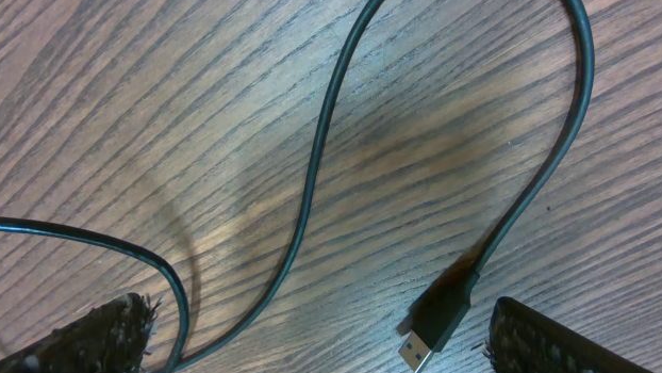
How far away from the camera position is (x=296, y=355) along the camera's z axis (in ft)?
0.56

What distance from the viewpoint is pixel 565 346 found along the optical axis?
0.226ft

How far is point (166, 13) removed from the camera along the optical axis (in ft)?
0.47

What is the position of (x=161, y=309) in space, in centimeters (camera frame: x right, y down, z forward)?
(-8.8, 6.3, 17.5)

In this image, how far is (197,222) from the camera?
0.16m

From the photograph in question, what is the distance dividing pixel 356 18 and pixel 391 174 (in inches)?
2.49

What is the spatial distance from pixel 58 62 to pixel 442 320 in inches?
8.13

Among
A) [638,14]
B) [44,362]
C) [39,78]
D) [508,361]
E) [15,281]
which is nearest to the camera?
[44,362]

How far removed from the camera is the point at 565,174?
5.39 inches

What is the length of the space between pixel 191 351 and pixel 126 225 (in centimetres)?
7.3

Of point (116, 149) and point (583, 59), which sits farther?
point (116, 149)

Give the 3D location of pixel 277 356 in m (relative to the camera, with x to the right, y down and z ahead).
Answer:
(-0.027, 0.085, 0.172)

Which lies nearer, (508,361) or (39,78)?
(508,361)

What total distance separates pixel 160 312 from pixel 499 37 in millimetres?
200

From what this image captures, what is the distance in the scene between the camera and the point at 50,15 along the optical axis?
15.1cm

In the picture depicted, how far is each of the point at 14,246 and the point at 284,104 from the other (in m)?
0.17

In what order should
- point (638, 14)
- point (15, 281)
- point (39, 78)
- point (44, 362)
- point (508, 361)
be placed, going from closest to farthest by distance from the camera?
point (44, 362), point (508, 361), point (638, 14), point (39, 78), point (15, 281)

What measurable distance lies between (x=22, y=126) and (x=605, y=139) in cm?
25.7

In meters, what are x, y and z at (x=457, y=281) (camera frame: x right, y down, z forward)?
(0.055, 0.041, 0.150)

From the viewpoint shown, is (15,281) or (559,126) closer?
(559,126)

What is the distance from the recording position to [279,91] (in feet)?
0.47

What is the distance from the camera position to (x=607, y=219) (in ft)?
0.45

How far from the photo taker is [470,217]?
14.5cm
